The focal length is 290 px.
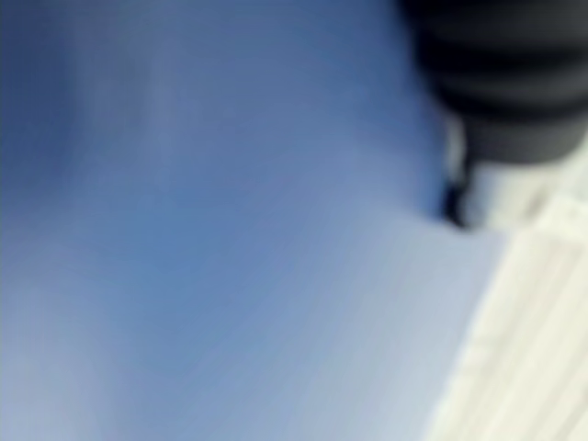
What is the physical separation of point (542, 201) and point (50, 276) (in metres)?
0.288

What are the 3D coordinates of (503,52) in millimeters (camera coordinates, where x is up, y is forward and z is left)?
(71, 110, -77)

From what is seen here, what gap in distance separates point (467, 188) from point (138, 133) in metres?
0.193

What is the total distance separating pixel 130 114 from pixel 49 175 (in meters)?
0.058

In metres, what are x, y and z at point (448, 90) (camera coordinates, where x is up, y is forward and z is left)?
(0.070, 0.136, -0.070)

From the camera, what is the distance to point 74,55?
147 millimetres

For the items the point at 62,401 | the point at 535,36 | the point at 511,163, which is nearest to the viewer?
the point at 535,36

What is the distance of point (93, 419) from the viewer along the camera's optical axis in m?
0.221

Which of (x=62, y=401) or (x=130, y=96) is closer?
(x=130, y=96)

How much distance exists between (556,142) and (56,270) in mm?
276

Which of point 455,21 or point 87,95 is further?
point 87,95

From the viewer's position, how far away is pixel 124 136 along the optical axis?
165mm

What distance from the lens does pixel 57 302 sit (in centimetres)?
18.8

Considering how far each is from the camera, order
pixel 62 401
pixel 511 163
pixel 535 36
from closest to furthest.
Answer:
pixel 535 36, pixel 511 163, pixel 62 401

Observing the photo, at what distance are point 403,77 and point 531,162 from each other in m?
0.086

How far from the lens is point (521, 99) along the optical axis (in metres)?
0.114

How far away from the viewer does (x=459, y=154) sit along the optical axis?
16.5cm

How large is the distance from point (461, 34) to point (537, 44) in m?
0.027

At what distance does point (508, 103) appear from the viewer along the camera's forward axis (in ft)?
0.387

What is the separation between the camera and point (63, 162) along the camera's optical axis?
6.42 inches

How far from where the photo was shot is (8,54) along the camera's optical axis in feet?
0.455

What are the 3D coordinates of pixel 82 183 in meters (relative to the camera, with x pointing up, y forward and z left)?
(0.032, 0.169, 0.128)

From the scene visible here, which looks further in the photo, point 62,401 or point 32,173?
point 62,401
